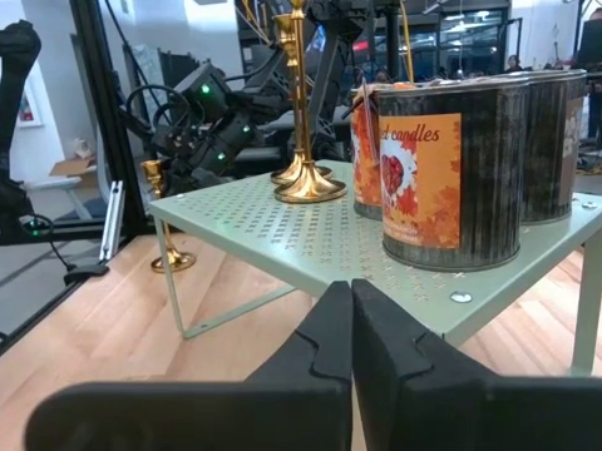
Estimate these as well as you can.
Compute the real length of the orange label seen at (x=422, y=144). -> roughly 0.058 metres
Which is farther away in this picture, the gold candle stick holder seen at (x=182, y=258) or the orange label seen at (x=422, y=144)? -> the gold candle stick holder
